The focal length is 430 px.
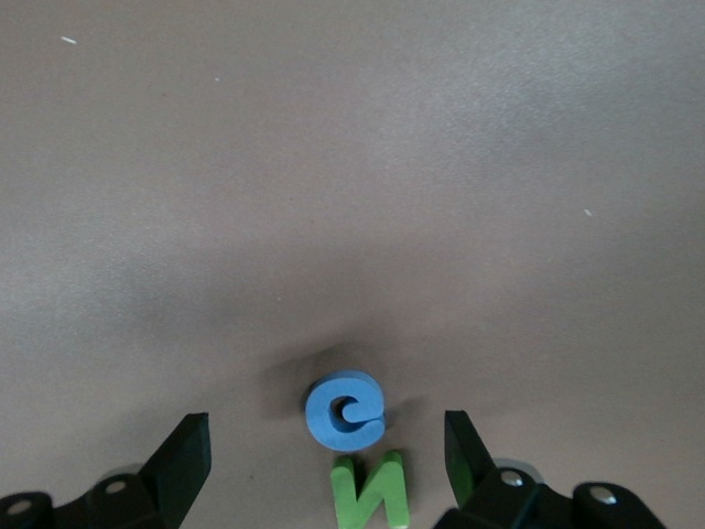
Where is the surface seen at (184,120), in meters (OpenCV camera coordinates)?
(-0.065, -0.055, 0.161)

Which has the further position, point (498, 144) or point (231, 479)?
point (231, 479)

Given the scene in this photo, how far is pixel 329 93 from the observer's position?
15.8cm

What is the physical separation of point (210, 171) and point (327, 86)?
55 mm

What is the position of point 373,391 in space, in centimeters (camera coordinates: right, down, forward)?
(0.7, 4.9, 16.7)

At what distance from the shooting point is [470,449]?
122mm

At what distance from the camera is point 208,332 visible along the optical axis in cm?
17.2

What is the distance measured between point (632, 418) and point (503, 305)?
7.2 centimetres

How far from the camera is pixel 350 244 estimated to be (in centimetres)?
16.6

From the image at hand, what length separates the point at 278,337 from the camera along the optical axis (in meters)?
0.172

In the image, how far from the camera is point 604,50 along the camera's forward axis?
154 millimetres

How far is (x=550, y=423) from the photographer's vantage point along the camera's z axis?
0.174 m

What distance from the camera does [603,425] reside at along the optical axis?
17.4 cm

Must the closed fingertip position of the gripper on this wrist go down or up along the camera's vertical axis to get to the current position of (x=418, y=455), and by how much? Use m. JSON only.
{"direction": "down", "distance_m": 0.020}

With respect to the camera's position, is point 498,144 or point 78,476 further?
point 78,476

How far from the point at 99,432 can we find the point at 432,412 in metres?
0.141

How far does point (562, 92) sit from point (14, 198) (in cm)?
21.5

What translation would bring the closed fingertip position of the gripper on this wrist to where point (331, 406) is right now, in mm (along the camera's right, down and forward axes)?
(1, -3, 11)

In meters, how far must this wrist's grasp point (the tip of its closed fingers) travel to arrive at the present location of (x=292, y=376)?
0.023

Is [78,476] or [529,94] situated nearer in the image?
[529,94]

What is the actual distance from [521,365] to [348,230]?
88 mm

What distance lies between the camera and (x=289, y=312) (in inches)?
6.71

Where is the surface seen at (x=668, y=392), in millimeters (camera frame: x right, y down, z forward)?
(127, 51, 171)

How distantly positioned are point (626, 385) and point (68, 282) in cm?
22.9

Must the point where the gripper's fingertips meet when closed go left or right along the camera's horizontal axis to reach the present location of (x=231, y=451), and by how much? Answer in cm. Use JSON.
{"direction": "left", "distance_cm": 4.2}
